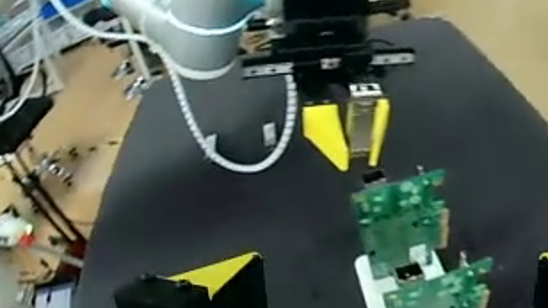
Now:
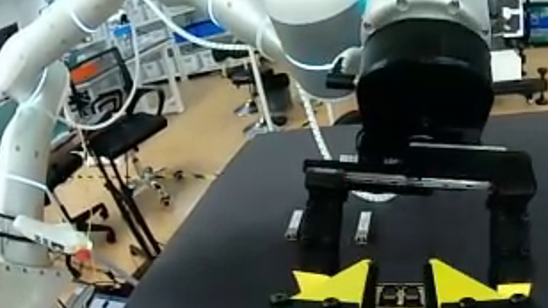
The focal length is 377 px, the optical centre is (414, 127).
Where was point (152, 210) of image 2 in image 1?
[59, 194]
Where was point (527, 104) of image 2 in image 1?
[393, 20]
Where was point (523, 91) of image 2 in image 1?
[388, 10]
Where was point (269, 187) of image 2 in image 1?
[178, 125]
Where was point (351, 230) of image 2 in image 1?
[260, 142]
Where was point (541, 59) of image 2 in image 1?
out of view
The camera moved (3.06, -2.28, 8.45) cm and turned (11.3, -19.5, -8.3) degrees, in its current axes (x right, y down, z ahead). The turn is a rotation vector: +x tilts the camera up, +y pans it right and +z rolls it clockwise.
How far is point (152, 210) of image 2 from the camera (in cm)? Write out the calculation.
Same point in image 1: (59, 194)
Lens distortion: too large to triangulate
Depth ≈ 178.8 cm
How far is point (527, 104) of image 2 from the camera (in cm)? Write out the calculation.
Same point in image 1: (393, 20)
Lens distortion: small
Without the rotation = (393, 20) rotated by (-11.3, 19.5, 8.3) degrees = (533, 102)
Disparity in x = 533 − 527 = 6 px, too small to triangulate
Depth ≈ 241.5 cm
